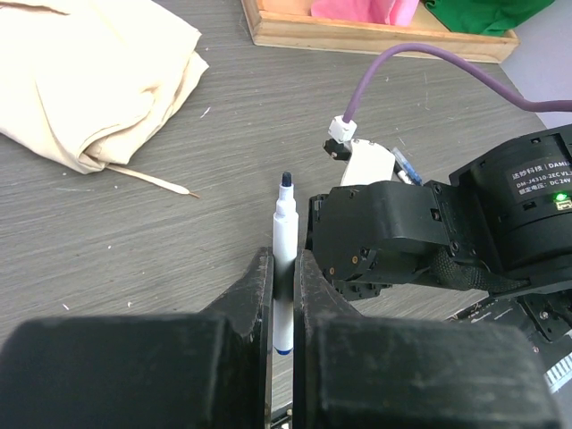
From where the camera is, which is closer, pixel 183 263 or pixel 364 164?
pixel 364 164

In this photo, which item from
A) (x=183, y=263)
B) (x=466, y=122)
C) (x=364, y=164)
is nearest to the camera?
(x=364, y=164)

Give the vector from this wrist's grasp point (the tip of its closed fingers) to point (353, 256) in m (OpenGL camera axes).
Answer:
(0.040, -0.006, -0.047)

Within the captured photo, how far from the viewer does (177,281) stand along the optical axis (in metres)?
0.375

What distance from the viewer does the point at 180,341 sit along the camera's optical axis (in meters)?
0.033

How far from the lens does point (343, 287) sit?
309 millimetres

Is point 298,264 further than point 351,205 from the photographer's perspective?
No

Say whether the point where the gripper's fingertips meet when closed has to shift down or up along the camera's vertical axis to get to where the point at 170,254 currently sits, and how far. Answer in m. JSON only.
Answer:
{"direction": "down", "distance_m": 0.025}

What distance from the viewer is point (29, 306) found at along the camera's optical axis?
1.070 feet

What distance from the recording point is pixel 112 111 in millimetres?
380

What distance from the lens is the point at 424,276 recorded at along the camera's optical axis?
0.225 m

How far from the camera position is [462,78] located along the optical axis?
70.0 centimetres

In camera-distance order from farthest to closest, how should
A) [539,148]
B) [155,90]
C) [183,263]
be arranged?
1. [155,90]
2. [183,263]
3. [539,148]

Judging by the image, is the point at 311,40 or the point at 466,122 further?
the point at 466,122

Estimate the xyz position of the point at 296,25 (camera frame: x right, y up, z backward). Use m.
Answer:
(0.016, 0.302, -0.550)

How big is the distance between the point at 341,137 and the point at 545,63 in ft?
2.215

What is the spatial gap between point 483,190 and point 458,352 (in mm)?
202

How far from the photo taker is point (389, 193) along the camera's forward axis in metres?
0.191

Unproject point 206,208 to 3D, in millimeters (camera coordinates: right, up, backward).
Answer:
(-95, 9, -420)

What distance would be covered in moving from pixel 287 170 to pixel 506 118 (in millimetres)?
499

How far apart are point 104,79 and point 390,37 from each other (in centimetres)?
48.0

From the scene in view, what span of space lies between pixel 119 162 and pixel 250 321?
361 mm

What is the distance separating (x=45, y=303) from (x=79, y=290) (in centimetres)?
3.1

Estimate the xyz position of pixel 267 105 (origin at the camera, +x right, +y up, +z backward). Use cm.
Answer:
(-2.8, 16.4, -51.8)

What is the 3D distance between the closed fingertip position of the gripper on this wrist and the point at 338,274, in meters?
0.067

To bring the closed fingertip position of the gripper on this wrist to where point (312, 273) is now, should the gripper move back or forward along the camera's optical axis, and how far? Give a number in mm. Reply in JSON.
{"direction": "back", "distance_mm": 36}

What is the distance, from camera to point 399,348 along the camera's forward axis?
33 mm
